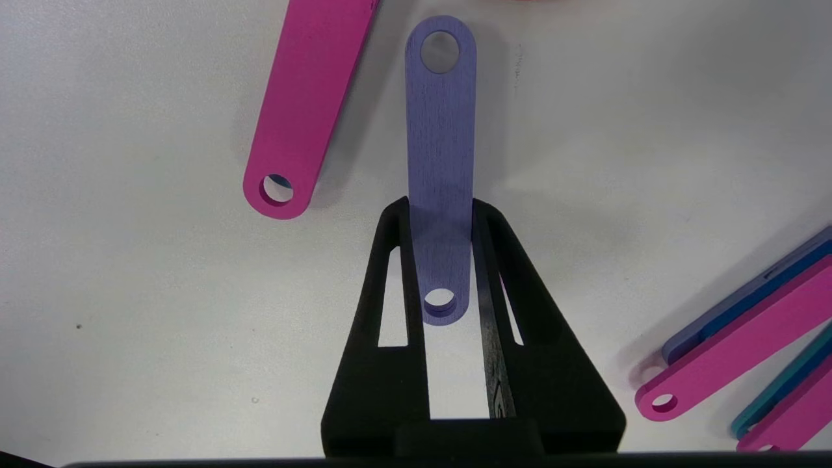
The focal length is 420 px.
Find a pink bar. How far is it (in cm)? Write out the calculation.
Location: (327, 23)
Opposite edges: (266, 88), (339, 113)
Size in the image = √((339 − 266)² + (113 − 88)²) = 77 px
True size ≈ 2.0 cm
Depth = focal length × true size ÷ size in the image = 420 × 2.0 ÷ 77 = 10.9 cm
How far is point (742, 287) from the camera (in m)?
0.15
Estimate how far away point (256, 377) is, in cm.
16.3
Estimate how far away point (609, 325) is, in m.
0.15
